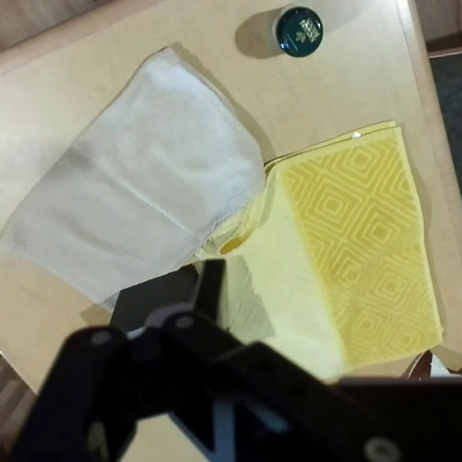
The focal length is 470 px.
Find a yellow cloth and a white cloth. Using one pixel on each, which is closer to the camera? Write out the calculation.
Yellow cloth: at (321, 248), depth ≈ 69.4 cm
White cloth: at (156, 174), depth ≈ 62.7 cm
Depths: 62.7 < 69.4
Closer to the camera: white cloth
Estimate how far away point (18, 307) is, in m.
0.714
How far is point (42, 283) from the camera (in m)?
0.696
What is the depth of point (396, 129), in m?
0.624
